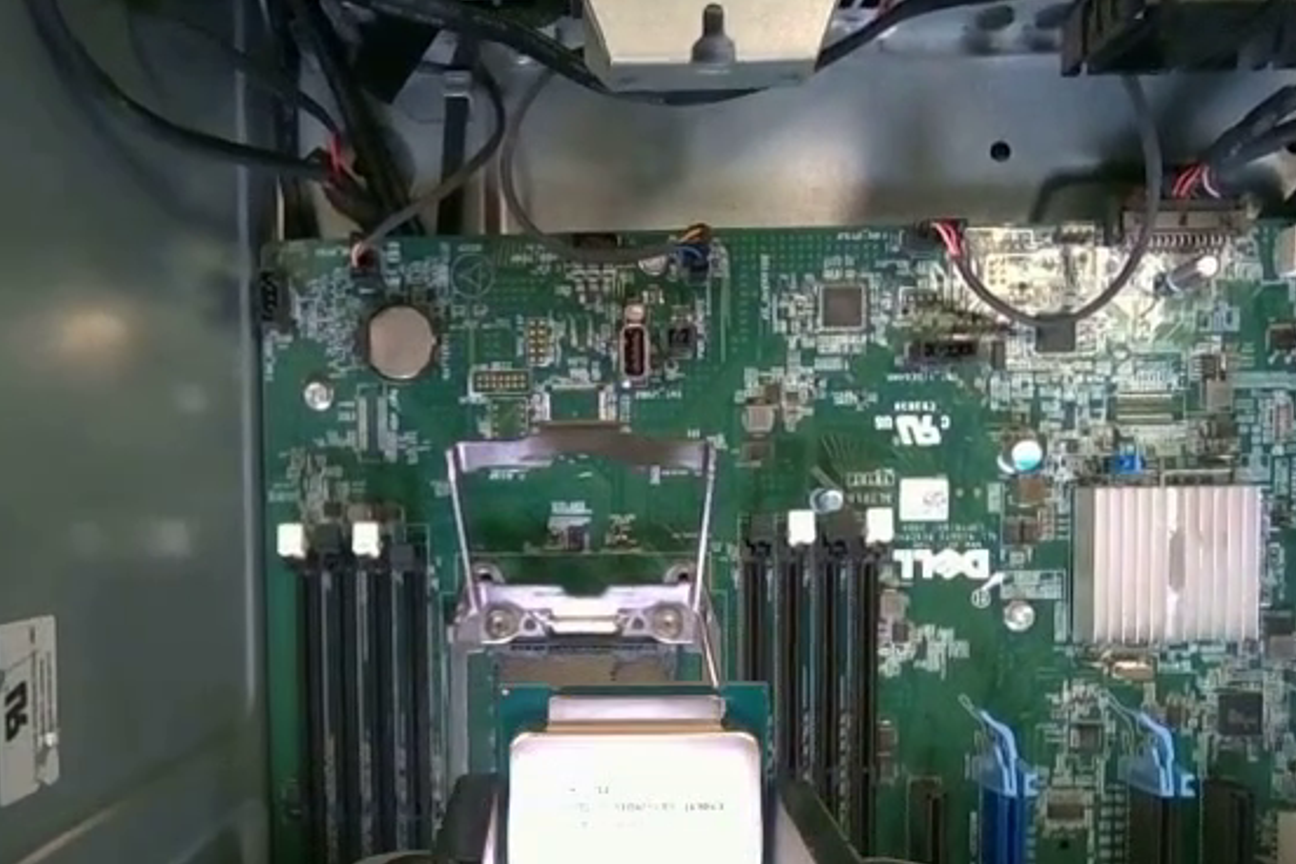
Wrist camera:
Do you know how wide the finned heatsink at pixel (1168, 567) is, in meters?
about 0.046 m
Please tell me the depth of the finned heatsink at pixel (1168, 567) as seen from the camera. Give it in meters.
about 0.239 m
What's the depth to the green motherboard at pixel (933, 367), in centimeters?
about 25.0 cm
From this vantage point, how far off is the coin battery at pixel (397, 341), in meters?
about 0.253 m
